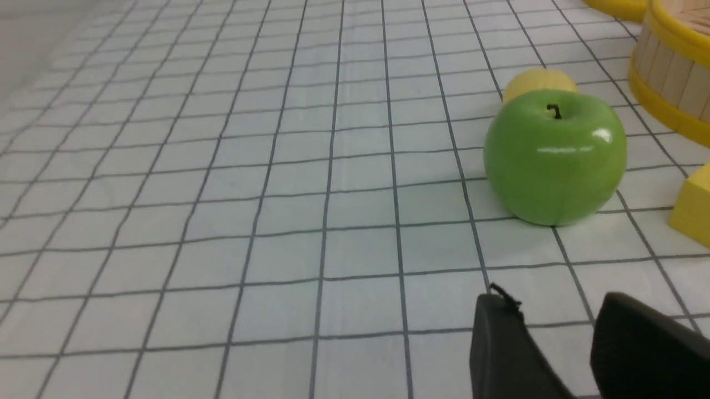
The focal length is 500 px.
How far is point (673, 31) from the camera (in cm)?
35.2
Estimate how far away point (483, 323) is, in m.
0.10
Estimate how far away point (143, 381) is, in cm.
26.3
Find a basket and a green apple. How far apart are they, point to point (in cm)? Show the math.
Basket: pixel (669, 70), depth ≈ 36.3 cm
Green apple: pixel (556, 139), depth ≈ 27.5 cm
Gap across the image ≈ 13.2 cm
Depth gap = 36.3 − 27.5 = 8.8 cm
Straight-line distance = √(gap across the image² + depth gap²) = √(13.2² + 8.8²) = 15.9 cm
